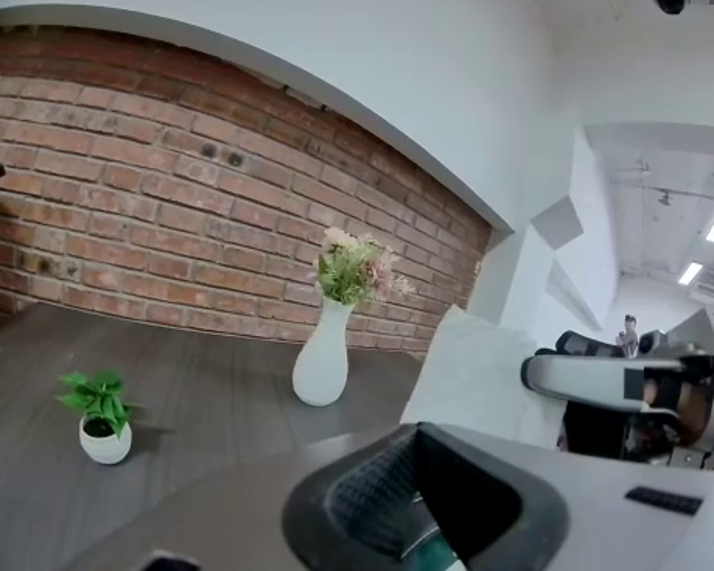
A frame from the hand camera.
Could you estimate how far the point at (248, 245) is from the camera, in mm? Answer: 618 mm
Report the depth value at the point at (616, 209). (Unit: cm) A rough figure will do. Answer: 207 cm
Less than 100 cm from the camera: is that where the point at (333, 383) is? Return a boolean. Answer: true
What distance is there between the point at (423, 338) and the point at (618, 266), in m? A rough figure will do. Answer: 5.36 m
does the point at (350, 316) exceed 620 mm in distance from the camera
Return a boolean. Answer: true
